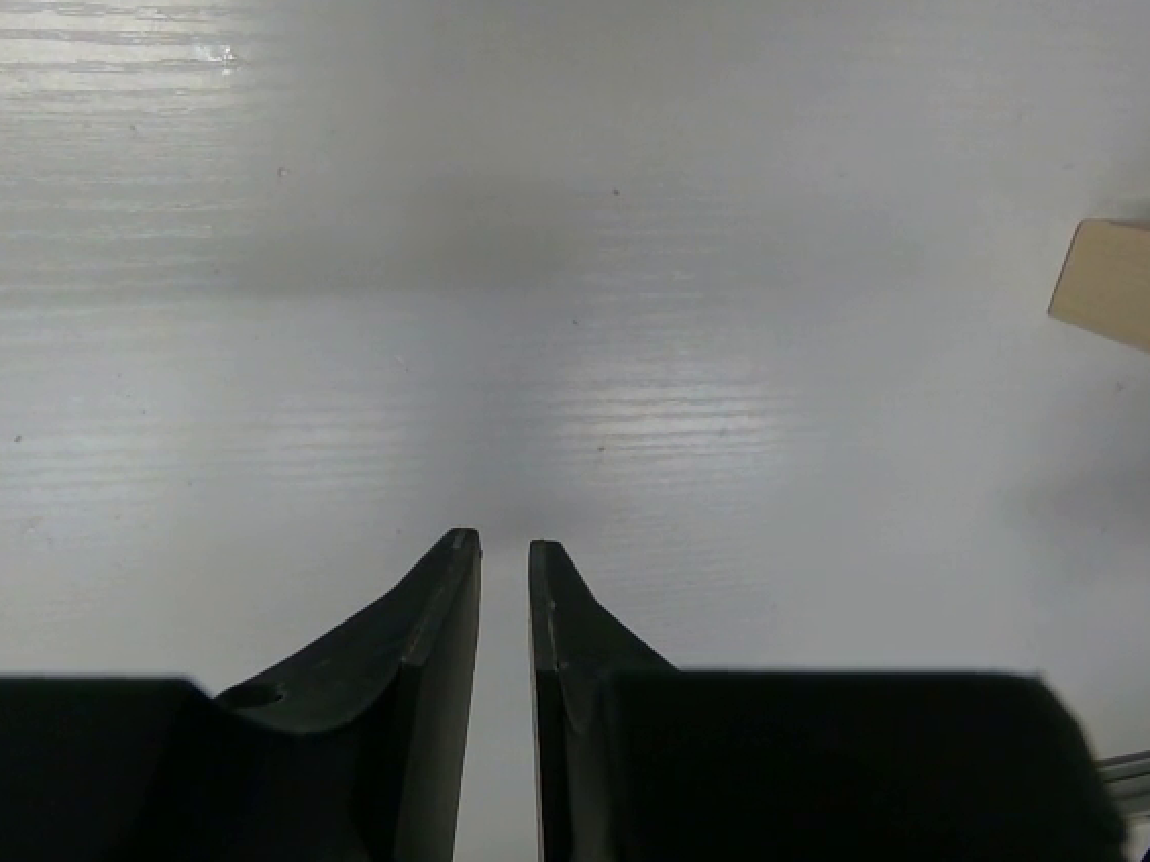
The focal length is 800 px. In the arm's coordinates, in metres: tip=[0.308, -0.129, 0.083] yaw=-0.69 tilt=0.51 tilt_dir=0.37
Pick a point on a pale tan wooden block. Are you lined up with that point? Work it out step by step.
Pale tan wooden block: at (1124, 276)
Going straight down, the gripper lands at: (438, 411)
Offset right in the image: about 0.192 m
Offset up in the image: about 0.031 m
Image right, in the arm's axes = (cos(yaw), sin(yaw)) = (cos(-0.69), sin(-0.69)) = (0.771, -0.637)
Image up, in the arm's axes = (-sin(yaw), cos(yaw)) = (0.637, 0.771)
Move = offset right * image right + offset up * image up = 0.192 * (0.771, -0.637) + 0.031 * (0.637, 0.771) = (0.168, -0.098) m
Target = tip + move = (0.308, -0.129) + (0.168, -0.098) = (0.476, -0.227) m
Length of the move = sqrt(0.168^2 + (-0.098)^2) = 0.194 m
Lined up (within 0.02 m)? 0.194 >= 0.02, so no
